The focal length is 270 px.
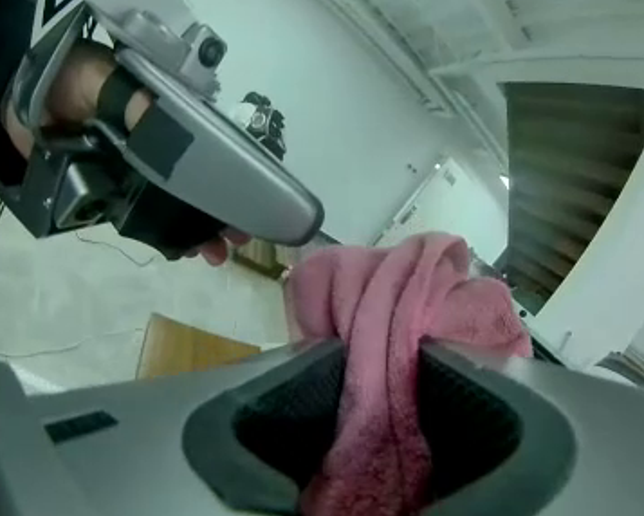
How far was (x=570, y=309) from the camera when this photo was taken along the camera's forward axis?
90.1cm

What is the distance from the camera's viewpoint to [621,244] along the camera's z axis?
0.785 m

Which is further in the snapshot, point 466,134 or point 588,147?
point 466,134

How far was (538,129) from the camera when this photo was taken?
5.689 feet

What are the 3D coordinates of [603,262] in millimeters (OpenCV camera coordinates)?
(1190, 77, 804)

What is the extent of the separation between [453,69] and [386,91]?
102.7cm

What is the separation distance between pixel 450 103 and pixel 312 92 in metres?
1.663

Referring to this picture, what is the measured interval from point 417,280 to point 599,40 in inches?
89.21

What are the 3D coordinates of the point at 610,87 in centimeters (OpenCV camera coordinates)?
(187.0, -106.4, 93.5)

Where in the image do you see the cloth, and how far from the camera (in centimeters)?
(388, 356), 10.2 centimeters

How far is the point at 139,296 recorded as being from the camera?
5.288 ft

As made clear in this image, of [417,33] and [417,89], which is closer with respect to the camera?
[417,33]

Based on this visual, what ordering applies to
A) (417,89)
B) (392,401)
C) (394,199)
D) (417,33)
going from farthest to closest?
(394,199) → (417,89) → (417,33) → (392,401)

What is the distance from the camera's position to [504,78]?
1.625m

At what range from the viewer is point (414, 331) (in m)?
0.100

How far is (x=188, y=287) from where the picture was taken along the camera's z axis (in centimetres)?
197.0

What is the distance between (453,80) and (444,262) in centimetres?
319.1

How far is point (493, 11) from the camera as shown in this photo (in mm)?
1186
